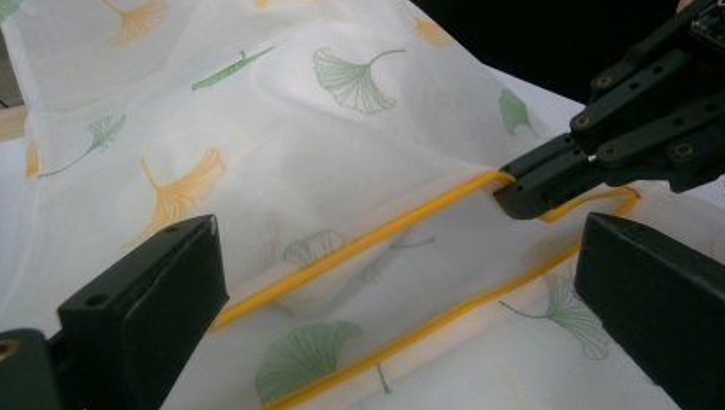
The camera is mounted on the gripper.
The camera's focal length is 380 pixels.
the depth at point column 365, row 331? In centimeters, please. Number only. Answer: 18.5
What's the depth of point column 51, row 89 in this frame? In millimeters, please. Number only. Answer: 291
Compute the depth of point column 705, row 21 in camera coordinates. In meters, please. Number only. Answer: 0.149
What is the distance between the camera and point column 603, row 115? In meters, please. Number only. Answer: 0.162
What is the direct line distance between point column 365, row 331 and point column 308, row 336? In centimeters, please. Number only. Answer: 2.8
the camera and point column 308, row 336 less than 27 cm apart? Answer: Yep
